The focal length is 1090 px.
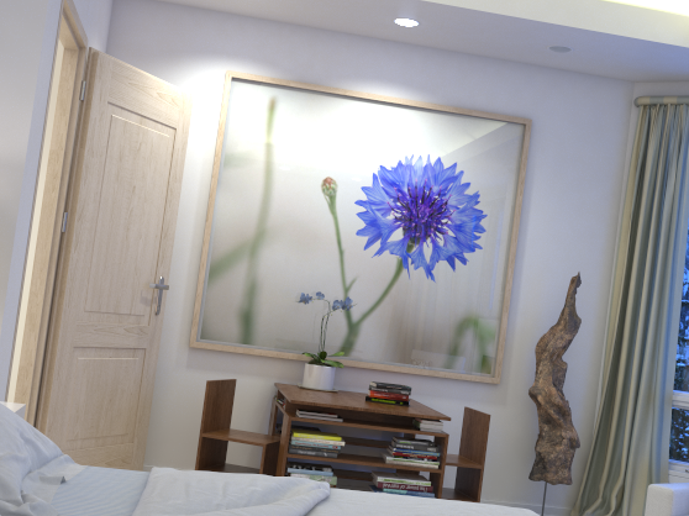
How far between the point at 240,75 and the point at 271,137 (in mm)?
359

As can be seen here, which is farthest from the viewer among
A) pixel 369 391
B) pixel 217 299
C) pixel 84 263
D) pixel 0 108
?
pixel 217 299

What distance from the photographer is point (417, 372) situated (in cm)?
586

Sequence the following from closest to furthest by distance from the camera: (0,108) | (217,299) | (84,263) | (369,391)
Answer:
(0,108) < (84,263) < (369,391) < (217,299)

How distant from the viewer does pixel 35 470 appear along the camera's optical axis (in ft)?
9.05

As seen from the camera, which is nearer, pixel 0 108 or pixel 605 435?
pixel 0 108

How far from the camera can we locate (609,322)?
6005 millimetres

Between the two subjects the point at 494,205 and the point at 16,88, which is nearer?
the point at 16,88

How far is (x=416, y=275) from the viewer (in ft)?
19.3

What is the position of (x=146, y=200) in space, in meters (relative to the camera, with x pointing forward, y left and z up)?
(5.30, 0.96, 0.28)

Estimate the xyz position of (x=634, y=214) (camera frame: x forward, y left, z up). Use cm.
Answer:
(596, -159, 24)

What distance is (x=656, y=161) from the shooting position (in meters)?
5.92

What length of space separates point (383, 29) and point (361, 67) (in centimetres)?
28

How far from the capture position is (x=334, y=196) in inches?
230

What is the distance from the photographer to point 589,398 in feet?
19.8

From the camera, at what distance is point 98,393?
16.7ft

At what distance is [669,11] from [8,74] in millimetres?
3336

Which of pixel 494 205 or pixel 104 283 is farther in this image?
pixel 494 205

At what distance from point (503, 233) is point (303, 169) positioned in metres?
1.15

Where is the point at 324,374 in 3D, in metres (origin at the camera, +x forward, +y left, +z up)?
(5.60, 0.10, -0.60)

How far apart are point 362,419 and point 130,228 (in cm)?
142

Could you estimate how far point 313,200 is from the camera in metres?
5.82

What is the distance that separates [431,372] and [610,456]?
107 cm
